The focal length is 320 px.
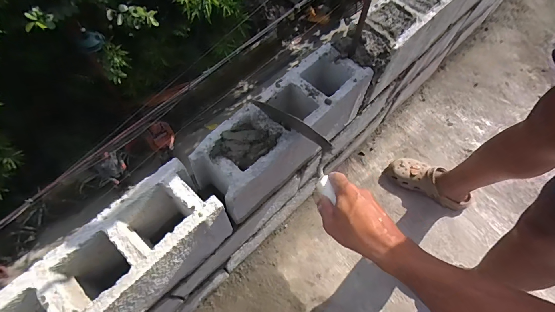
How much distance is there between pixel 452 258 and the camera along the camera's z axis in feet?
3.539

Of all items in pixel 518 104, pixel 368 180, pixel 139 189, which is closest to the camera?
pixel 139 189

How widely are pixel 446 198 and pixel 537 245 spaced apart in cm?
47.3

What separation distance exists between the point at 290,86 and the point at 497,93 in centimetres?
115.5

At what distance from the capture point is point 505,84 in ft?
4.464

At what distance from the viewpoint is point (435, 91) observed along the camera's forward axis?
1369 mm

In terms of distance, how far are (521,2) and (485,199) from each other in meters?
1.033

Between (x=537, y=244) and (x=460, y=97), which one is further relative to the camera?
(x=460, y=97)

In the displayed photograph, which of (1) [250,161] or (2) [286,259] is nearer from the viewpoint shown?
(1) [250,161]

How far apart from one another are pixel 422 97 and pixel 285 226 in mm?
805

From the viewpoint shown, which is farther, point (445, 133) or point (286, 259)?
point (445, 133)

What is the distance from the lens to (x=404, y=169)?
1156 millimetres

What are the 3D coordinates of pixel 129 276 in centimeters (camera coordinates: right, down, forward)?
(-20.9, 17.0, 45.1)

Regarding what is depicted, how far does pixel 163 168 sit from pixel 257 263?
0.625 meters

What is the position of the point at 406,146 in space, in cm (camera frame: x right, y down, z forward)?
(50.2, -3.7, 124.8)

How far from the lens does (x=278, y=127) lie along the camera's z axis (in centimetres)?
57.4

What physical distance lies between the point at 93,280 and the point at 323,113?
511 millimetres

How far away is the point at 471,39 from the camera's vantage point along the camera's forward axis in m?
1.423

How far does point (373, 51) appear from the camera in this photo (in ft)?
2.177

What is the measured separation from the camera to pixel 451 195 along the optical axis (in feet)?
3.525

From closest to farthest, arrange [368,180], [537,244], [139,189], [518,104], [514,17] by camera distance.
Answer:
[139,189] → [537,244] → [368,180] → [518,104] → [514,17]

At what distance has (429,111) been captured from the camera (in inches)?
52.12

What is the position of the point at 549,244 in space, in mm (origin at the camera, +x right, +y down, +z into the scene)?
(525, 171, 617)
